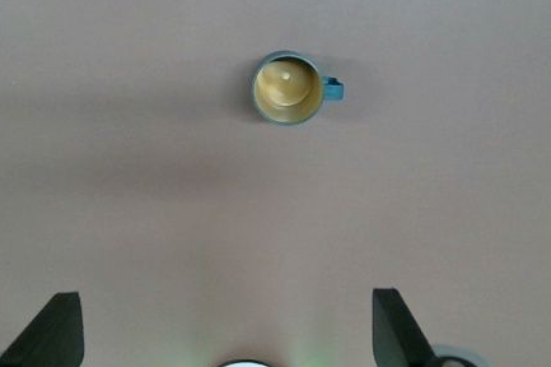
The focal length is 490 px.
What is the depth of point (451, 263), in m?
0.70
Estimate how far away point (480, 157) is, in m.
0.66
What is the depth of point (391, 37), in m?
0.63
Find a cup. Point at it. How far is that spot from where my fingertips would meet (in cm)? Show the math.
Where the fingertips would meet: at (227, 298), depth ~ 16.4 cm
Cup: at (289, 86), depth ~ 64.3 cm
Forward = object depth - fingertip depth = 64.3 - 16.4 = 47.9 cm
Right of the fingertips ~ 4.9 cm
Down from the fingertips ~ -10.3 cm
Straight-line distance = sqrt(forward**2 + right**2 + down**2) = sqrt(47.9**2 + 4.9**2 + (-10.3)**2) = 49.2 cm
